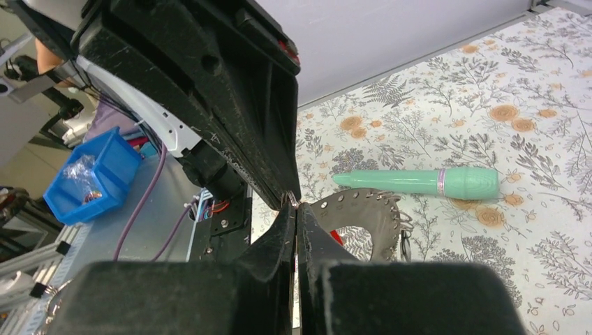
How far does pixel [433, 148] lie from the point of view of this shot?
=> approximately 49.7 cm
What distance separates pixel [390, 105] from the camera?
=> approximately 61.5 cm
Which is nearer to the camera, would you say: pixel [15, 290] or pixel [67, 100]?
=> pixel [15, 290]
